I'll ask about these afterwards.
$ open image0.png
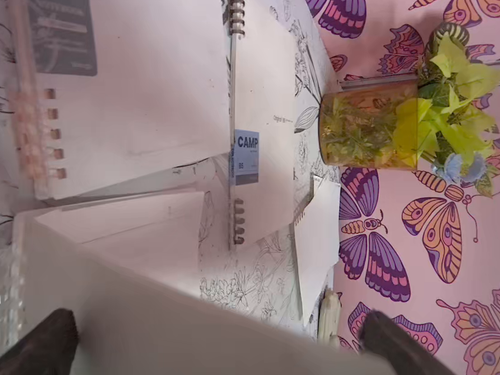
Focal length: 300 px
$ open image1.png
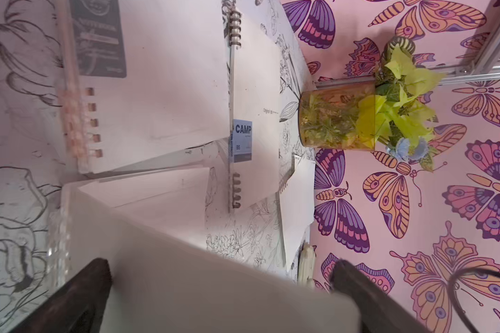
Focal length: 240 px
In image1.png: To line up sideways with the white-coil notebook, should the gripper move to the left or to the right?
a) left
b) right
a
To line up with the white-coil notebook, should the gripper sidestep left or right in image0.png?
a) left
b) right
a
